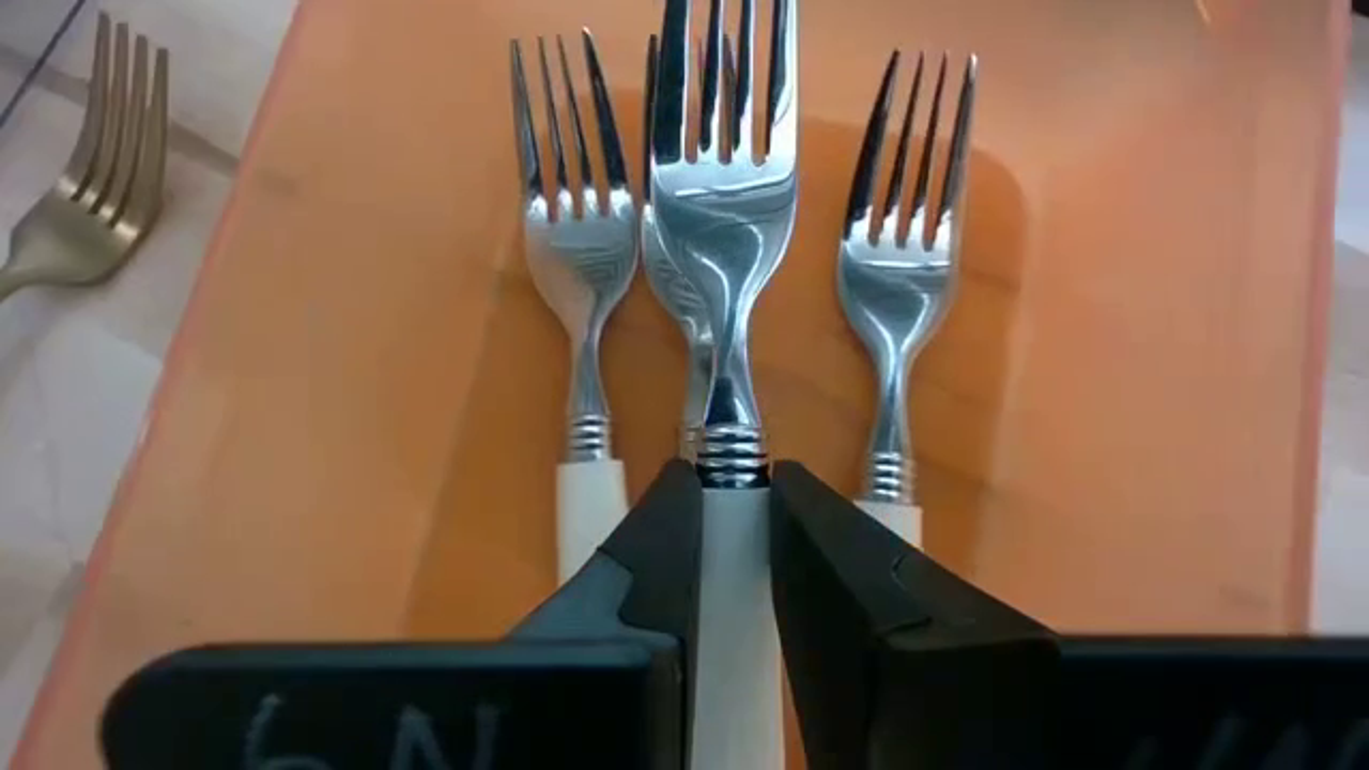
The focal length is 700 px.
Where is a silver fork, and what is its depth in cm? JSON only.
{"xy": [724, 193], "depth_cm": 11.8}
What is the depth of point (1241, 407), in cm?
14.0
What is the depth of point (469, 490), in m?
0.147
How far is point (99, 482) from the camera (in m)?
0.157
